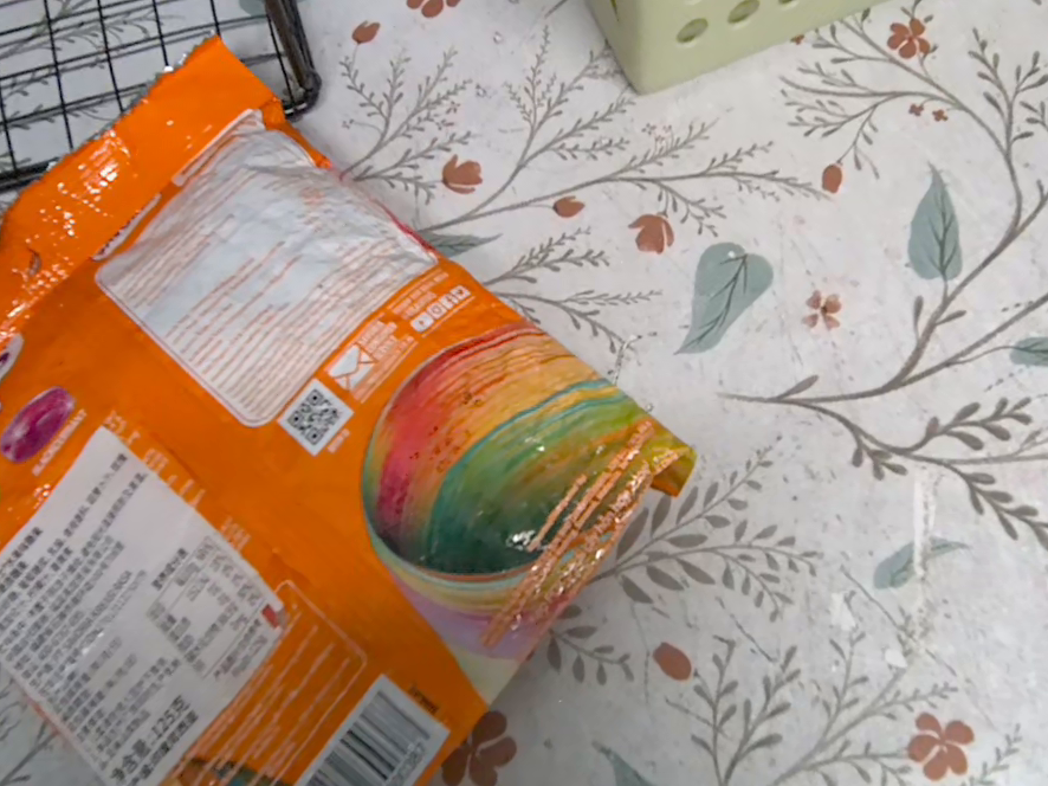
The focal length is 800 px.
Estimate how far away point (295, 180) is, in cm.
19.4
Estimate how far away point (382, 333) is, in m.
0.177
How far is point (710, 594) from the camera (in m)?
0.188
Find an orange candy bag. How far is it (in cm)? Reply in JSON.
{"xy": [257, 481], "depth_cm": 16.8}
